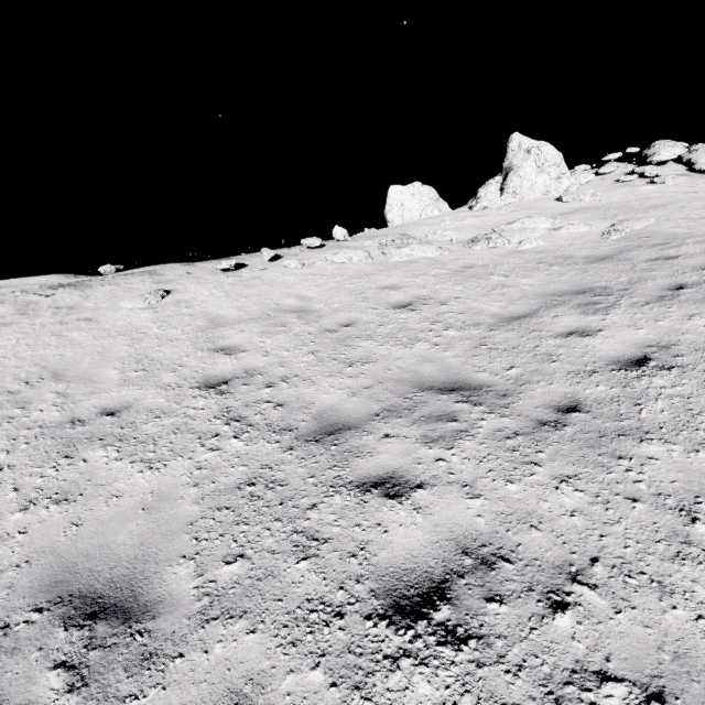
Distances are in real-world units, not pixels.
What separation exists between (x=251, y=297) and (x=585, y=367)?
23.0ft

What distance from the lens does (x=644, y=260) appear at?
7.74m

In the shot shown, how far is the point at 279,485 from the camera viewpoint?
3559mm

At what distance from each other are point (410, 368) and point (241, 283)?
6.10 meters

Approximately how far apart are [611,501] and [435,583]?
159 centimetres

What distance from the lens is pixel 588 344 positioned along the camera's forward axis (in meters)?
5.14

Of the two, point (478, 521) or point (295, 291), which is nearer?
point (478, 521)

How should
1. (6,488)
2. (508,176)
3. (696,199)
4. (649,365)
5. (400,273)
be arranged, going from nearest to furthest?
(6,488), (649,365), (400,273), (696,199), (508,176)

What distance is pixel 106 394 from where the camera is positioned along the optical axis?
524 cm

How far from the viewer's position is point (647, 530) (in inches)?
101

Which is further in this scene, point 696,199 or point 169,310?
point 696,199

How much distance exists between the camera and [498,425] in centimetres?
390

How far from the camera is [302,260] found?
11.4 m

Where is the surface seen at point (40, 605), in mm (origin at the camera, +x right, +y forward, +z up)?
(-2350, 2652, -1902)

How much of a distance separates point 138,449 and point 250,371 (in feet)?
6.39

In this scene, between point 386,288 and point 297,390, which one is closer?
point 297,390

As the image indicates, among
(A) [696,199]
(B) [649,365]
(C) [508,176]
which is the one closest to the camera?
(B) [649,365]

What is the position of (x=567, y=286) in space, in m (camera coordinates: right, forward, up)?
(4.48, 7.34, 1.36)

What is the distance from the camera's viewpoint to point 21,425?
459 cm

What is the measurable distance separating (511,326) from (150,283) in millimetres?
9640

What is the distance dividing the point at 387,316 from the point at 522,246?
5.68m

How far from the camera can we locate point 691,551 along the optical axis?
7.81 ft

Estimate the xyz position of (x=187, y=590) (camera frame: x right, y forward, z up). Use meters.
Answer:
(-1.23, 2.64, -1.78)
